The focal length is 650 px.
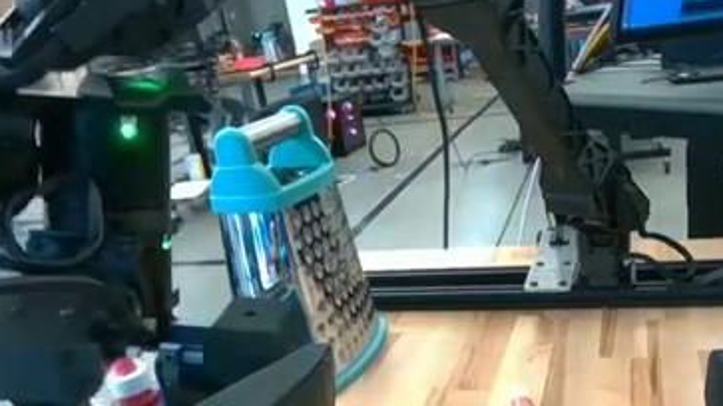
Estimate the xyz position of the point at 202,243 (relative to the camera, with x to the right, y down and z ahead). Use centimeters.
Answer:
(-89.2, 24.3, 387.4)

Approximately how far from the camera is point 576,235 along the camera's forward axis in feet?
2.345

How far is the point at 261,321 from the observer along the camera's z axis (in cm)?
34.6

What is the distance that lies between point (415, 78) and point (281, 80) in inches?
43.14

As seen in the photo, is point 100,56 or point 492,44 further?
point 492,44

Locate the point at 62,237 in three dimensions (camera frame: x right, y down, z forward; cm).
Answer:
(-14.0, 1.8, 33.0)

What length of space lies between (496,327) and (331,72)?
4899mm

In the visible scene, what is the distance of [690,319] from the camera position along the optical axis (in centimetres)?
57.5

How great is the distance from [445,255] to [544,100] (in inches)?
12.60

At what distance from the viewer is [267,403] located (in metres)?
0.083

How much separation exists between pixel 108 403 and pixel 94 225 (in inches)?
7.76

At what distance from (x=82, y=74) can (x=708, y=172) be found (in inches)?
31.32

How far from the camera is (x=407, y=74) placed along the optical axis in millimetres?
5478

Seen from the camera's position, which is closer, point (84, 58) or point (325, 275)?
point (84, 58)

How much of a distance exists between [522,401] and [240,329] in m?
0.264

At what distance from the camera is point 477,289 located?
701 millimetres

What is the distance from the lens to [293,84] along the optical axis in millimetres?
5334

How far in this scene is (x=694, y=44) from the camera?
1.026 metres

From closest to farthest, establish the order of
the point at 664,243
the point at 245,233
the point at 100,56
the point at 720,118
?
the point at 100,56, the point at 245,233, the point at 664,243, the point at 720,118

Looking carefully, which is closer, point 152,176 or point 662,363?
point 152,176

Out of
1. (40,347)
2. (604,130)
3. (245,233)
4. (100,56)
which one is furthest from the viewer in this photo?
(604,130)

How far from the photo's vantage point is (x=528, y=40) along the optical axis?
0.527 metres

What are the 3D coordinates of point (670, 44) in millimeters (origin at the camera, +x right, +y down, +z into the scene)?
(522, -270, 1049)
